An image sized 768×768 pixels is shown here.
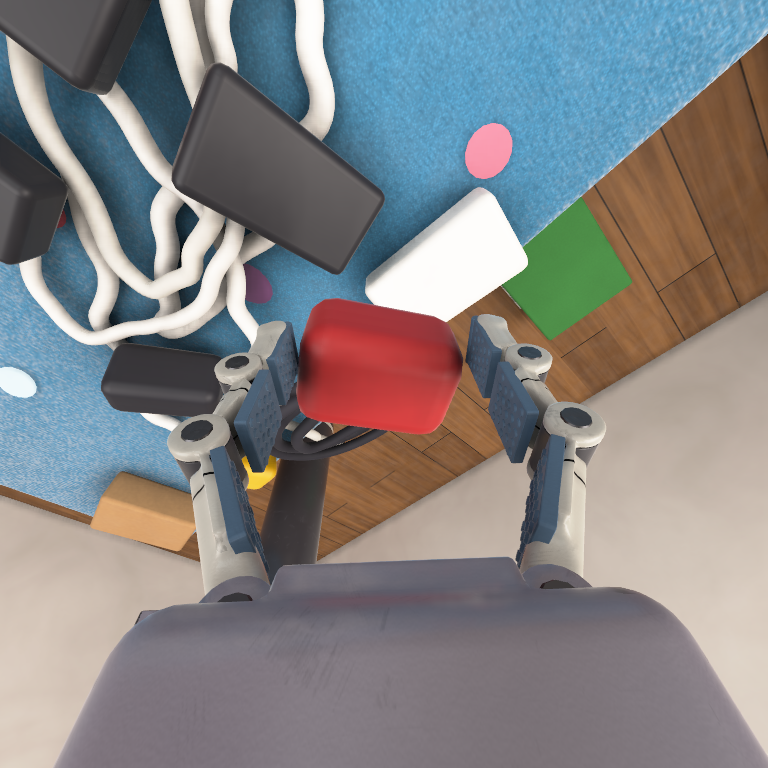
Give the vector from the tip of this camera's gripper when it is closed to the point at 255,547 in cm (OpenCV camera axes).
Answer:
(-2.8, 4.6, -6.3)

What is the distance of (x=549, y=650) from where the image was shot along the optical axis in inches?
1.62

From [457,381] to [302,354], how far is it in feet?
0.212

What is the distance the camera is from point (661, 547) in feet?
3.336

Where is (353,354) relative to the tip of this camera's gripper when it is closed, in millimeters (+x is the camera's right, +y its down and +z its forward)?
(-11, -1, -6)

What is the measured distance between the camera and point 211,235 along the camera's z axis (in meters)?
0.273

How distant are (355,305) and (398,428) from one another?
0.058 meters

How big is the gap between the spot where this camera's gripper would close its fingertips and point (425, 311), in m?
0.194

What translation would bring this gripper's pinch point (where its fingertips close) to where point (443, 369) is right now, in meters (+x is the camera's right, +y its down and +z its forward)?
(0.024, 0.005, 0.000)

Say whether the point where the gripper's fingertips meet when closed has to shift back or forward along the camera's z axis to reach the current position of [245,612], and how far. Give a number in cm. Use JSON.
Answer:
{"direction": "back", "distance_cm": 9.3}

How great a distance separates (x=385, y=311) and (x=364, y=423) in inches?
2.00

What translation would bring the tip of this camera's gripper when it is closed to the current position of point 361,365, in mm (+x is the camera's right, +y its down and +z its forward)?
(-8, 3, -4)

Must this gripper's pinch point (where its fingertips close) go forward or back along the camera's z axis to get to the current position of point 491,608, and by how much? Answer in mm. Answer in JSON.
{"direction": "back", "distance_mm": 94}

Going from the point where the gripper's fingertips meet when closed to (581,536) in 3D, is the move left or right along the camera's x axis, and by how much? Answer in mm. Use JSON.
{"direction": "right", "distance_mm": 43}

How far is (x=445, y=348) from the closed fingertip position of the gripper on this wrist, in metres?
0.026

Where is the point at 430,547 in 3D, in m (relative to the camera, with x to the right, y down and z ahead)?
(0.218, 0.767, 1.638)

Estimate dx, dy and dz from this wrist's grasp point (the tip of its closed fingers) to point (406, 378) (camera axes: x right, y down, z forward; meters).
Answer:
(0.009, 0.008, 0.000)

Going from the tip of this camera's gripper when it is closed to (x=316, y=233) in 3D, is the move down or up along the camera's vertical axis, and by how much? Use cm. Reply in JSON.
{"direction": "up", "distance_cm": 10.2}

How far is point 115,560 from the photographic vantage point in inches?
76.15

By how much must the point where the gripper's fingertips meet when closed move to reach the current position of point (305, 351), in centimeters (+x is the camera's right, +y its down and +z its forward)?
(-3.0, -0.2, -0.3)
